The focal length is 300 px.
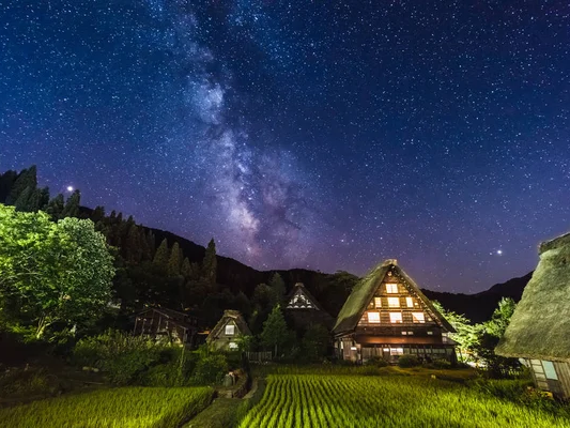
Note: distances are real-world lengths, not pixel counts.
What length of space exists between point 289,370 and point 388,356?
37.0 ft

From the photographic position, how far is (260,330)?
4401 cm

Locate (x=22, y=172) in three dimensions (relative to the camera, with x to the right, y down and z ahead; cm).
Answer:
(-6344, -989, 7370)

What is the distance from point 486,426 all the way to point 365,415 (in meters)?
3.65

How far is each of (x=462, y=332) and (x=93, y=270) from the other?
3723 cm

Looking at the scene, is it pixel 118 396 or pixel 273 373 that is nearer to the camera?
pixel 118 396

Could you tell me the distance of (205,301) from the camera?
5577 cm

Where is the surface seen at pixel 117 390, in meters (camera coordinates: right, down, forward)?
(-7.92, 8.31, 14.36)

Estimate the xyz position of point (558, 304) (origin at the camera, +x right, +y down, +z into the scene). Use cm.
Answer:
(1297, 430, 1447)

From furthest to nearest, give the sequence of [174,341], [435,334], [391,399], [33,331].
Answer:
[174,341], [435,334], [33,331], [391,399]

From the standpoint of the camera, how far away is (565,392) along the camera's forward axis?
1321 cm

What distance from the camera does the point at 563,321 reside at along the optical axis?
1332 cm

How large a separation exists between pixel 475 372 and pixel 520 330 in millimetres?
12758

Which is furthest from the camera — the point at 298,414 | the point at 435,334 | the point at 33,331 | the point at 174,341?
the point at 174,341

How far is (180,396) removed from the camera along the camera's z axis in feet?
42.9

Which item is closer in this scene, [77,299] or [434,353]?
[77,299]

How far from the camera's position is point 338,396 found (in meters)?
14.6

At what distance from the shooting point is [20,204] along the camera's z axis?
57.8 m

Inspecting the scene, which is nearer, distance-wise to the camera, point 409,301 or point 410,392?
point 410,392

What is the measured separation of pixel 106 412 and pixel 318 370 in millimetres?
19771

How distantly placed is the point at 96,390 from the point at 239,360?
702 inches

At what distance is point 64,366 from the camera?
61.3 feet

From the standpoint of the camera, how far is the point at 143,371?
18.2m
